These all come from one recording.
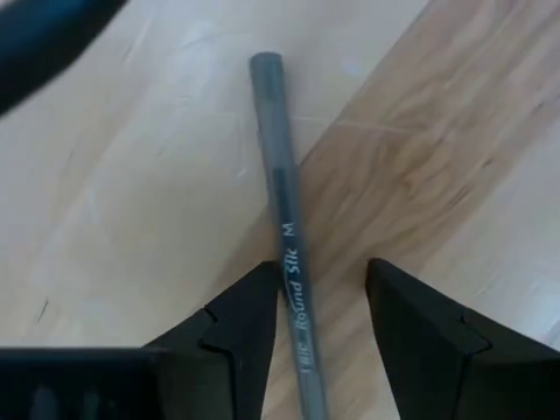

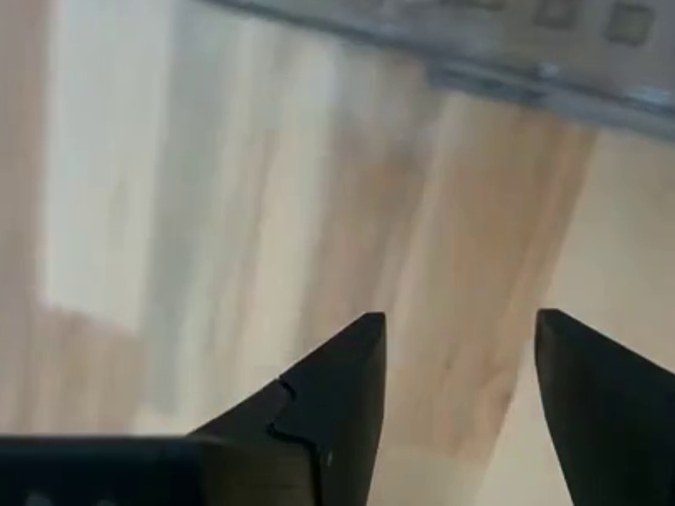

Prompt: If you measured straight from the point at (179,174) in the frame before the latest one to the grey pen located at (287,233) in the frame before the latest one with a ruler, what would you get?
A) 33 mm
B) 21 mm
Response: A

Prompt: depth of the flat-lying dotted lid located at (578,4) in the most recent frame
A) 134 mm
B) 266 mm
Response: A

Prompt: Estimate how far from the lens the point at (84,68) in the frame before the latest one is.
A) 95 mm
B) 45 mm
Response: A

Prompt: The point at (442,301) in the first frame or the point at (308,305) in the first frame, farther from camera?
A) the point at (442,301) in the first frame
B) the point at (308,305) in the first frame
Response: B

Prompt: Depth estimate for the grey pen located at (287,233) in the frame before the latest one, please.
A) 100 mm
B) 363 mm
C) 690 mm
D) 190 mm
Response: A

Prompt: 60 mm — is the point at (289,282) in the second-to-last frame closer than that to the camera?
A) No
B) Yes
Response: A

